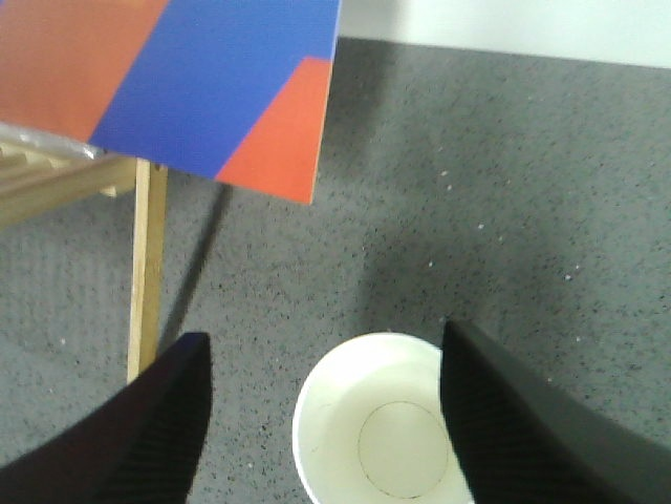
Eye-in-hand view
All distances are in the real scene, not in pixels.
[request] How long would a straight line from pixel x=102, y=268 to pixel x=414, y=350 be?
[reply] 30.3 centimeters.
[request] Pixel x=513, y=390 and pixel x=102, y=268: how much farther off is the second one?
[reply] 36.7 centimeters.
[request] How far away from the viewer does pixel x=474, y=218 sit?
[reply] 41.3 centimeters.
